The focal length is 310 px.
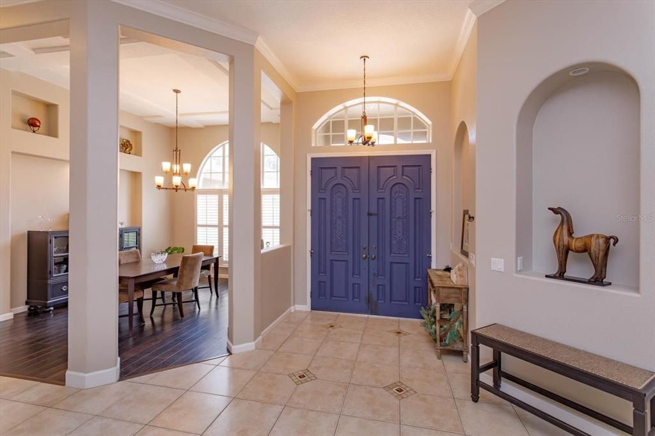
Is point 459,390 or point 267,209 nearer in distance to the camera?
point 459,390

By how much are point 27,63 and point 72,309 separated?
3.85 metres

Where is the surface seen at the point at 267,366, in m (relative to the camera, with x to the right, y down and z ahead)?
(-0.59, 1.48, 3.09)

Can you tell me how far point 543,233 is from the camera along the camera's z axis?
2.65 m

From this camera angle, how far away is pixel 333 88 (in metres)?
4.75

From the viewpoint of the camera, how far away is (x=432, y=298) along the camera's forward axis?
398cm

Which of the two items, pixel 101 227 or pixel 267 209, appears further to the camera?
pixel 267 209

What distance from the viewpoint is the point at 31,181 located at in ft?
16.1

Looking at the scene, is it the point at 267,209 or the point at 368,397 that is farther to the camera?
the point at 267,209

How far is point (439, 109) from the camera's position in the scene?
4449 mm

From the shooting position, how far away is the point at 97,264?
270 cm

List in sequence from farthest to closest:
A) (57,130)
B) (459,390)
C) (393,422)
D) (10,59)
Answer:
1. (57,130)
2. (10,59)
3. (459,390)
4. (393,422)

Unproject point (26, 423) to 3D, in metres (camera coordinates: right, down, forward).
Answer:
(-2.14, 1.46, 2.22)

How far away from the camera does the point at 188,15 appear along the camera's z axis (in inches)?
120

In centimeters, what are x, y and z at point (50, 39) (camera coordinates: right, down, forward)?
(-334, -215, 376)

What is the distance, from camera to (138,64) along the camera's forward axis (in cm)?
439

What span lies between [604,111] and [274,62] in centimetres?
344

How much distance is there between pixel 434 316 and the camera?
3.81 metres

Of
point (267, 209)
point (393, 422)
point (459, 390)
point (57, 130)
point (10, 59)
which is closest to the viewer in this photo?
point (393, 422)

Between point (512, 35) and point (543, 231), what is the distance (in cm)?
167

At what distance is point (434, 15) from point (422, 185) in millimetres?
2103

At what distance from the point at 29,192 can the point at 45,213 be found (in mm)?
408

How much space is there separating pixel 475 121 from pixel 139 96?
5626mm
